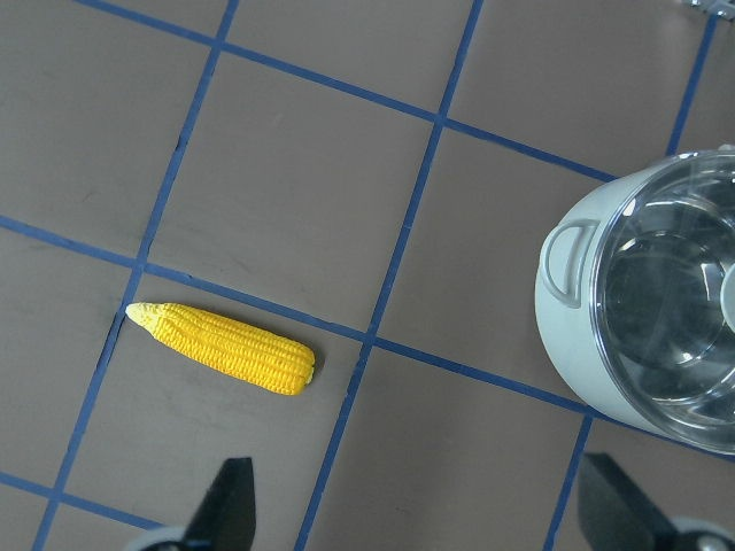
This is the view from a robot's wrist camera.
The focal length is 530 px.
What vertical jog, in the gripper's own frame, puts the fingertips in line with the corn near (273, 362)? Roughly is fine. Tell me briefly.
It's 54 millimeters down.
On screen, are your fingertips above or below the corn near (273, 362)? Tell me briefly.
The fingertips appear below the corn near (273, 362) in the picture.
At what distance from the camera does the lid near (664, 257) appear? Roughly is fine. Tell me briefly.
511 millimeters.
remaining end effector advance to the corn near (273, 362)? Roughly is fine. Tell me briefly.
321 millimeters forward.
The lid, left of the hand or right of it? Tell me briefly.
Right for the lid.
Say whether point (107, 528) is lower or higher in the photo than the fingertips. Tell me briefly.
Point (107, 528) is lower in the photo.
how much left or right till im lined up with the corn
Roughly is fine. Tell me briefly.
Roughly 101 millimeters left.
